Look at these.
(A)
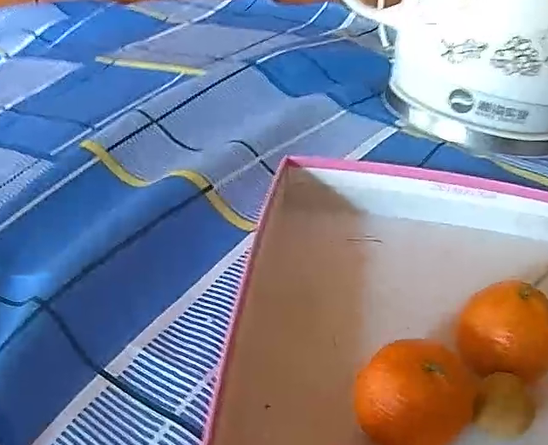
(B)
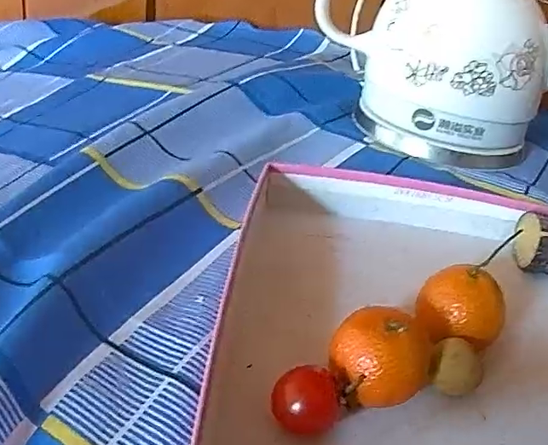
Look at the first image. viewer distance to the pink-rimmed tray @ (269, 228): 0.23 m
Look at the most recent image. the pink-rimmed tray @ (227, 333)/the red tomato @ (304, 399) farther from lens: The pink-rimmed tray
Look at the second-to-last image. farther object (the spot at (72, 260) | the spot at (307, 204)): The spot at (307, 204)
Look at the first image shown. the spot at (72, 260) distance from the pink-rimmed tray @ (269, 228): 0.09 m
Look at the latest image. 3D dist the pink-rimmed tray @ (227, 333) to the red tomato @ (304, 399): 0.05 m
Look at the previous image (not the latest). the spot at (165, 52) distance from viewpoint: 0.51 m
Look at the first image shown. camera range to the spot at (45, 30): 0.62 m
